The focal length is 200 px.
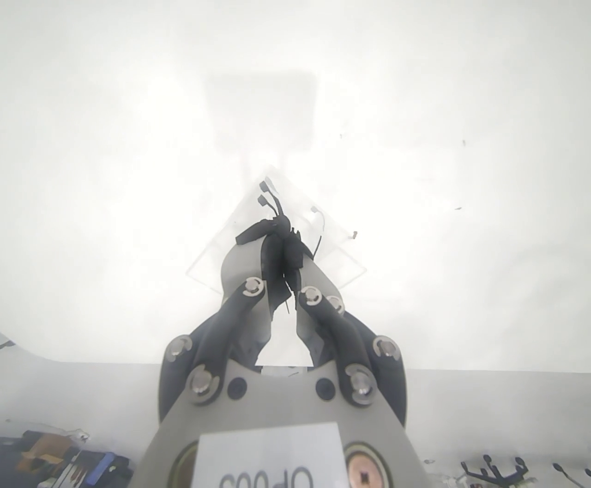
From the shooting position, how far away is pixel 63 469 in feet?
8.69

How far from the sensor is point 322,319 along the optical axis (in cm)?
8.1

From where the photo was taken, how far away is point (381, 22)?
105 millimetres

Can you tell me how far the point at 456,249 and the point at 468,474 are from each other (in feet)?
12.80

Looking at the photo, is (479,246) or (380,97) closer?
(380,97)

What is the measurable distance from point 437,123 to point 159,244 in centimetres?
23.1

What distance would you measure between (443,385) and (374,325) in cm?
188.7

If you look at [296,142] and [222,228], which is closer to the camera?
[296,142]

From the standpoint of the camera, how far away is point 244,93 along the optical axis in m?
0.12

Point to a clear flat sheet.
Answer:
(339, 265)

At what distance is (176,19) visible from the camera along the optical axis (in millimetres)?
109

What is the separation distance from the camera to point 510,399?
151.8 centimetres

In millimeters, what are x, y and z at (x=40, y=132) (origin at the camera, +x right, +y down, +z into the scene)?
(-171, -77, 144)

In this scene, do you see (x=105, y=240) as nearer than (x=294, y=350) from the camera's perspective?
Yes

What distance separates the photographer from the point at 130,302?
236mm

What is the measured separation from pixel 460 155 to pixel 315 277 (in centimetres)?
12.8

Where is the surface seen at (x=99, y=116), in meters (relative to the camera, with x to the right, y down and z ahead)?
(-0.123, -0.084, 0.137)

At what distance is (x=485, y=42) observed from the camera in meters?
0.11

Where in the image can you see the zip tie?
(264,199)
